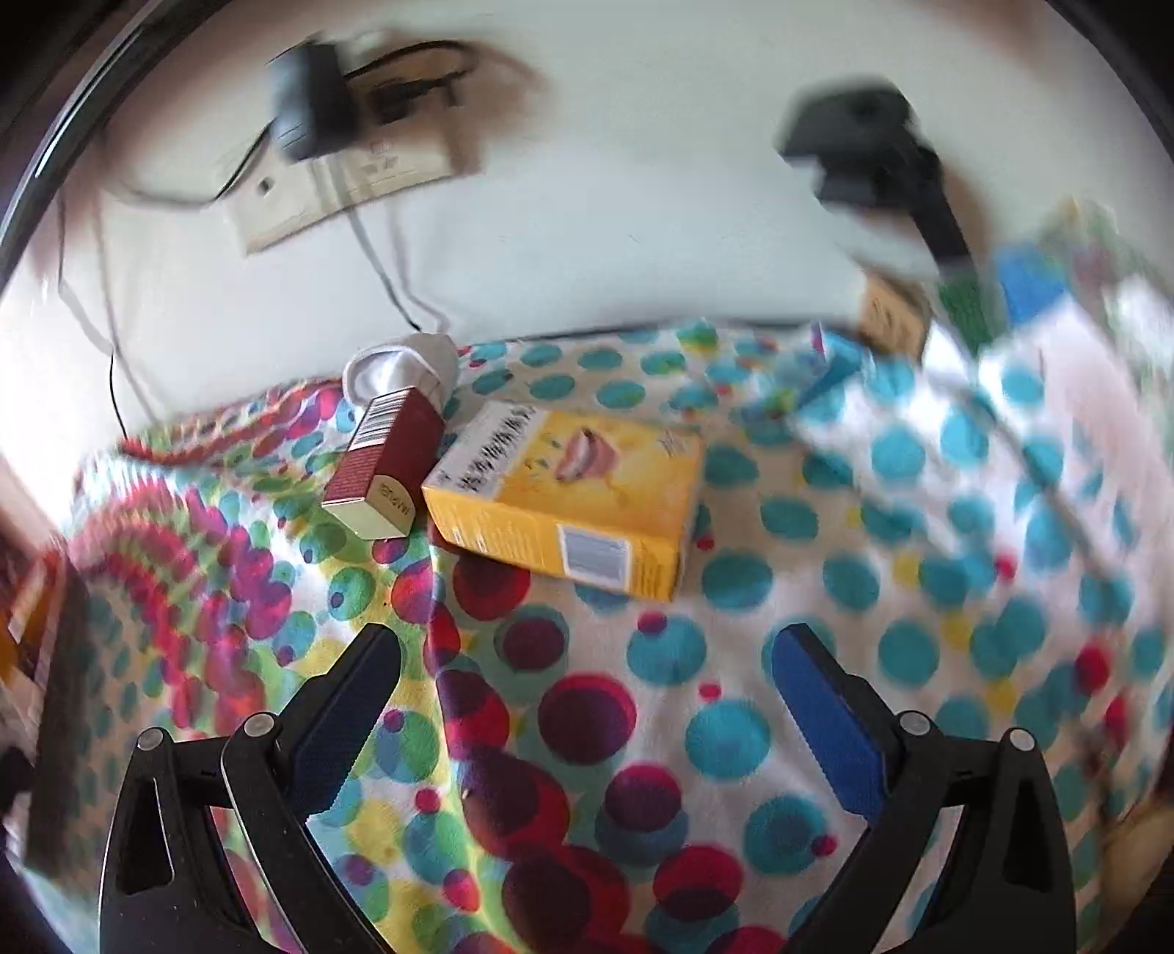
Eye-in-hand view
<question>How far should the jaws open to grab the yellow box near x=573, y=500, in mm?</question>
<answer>58 mm</answer>
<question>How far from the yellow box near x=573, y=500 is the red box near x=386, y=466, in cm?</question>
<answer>8.5 cm</answer>
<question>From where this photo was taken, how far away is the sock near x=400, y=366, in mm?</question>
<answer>200 mm</answer>
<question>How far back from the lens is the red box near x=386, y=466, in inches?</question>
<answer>6.7 in</answer>
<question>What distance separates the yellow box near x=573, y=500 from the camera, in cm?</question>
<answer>13.5 cm</answer>
